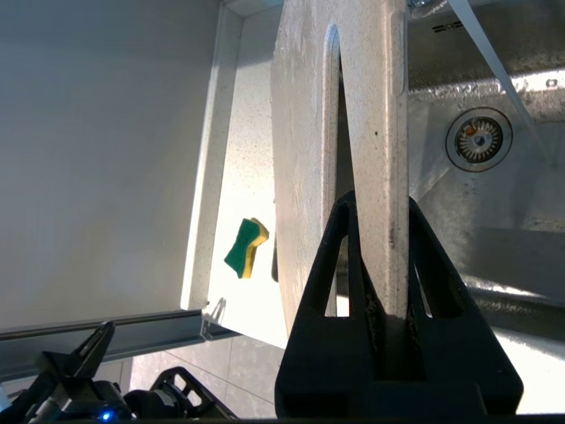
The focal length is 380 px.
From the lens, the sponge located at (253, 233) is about 65.9cm away.
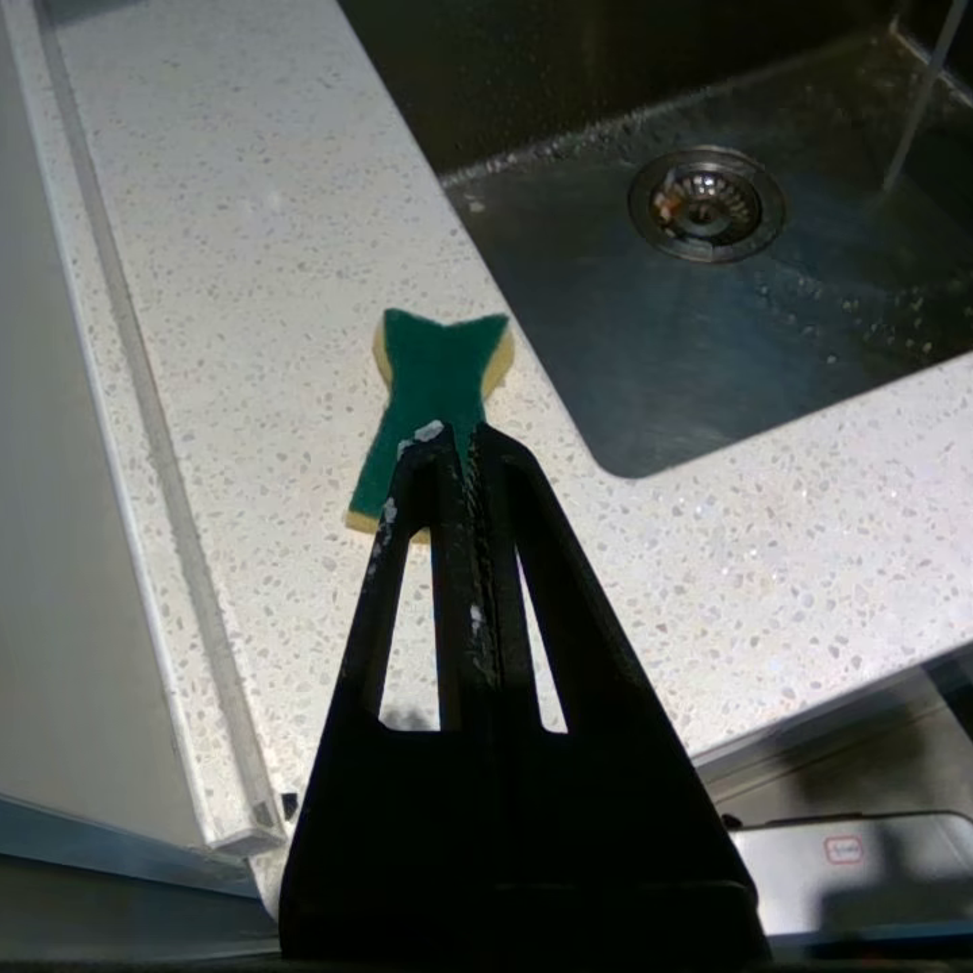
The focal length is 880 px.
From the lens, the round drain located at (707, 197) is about 69.3cm away.
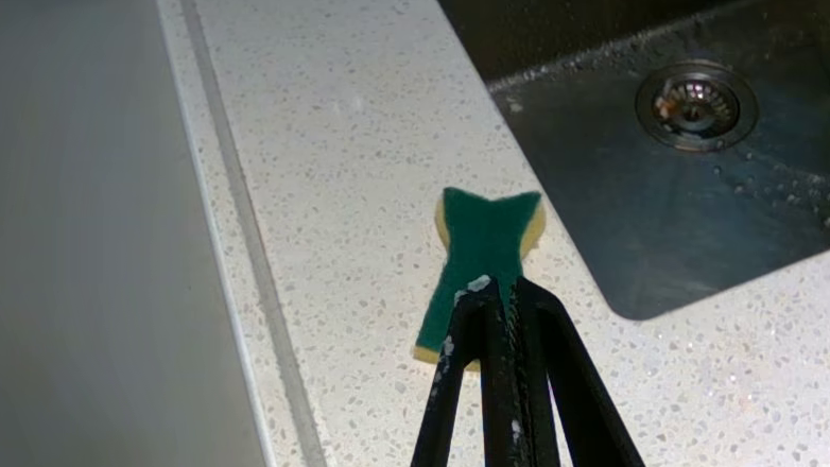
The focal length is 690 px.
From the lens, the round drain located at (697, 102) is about 69.3cm away.
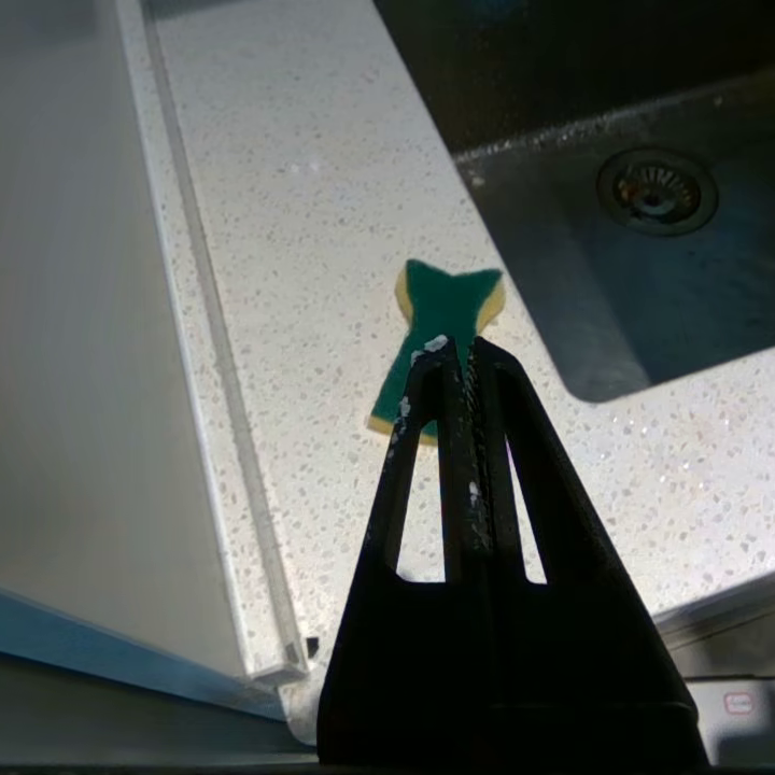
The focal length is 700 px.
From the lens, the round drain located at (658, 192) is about 70.1cm away.
